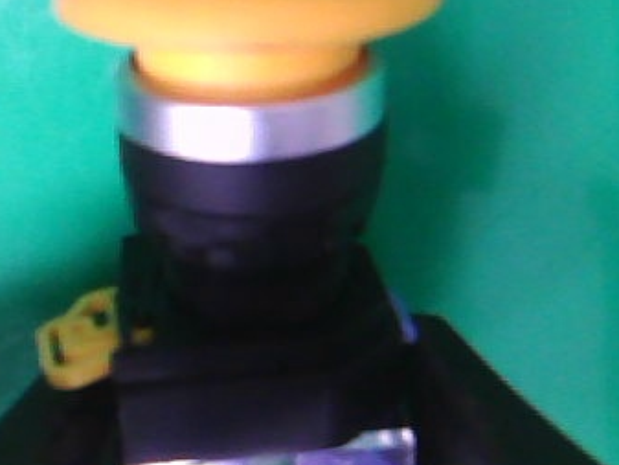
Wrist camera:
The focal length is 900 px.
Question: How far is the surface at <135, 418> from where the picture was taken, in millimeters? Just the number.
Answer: 96

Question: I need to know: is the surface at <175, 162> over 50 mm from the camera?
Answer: Yes

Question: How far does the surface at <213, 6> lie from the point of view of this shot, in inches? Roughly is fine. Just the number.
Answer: 3

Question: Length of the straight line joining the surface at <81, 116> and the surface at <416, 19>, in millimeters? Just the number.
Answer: 44

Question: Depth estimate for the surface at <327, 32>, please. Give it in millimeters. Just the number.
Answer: 85

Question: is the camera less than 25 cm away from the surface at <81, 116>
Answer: Yes

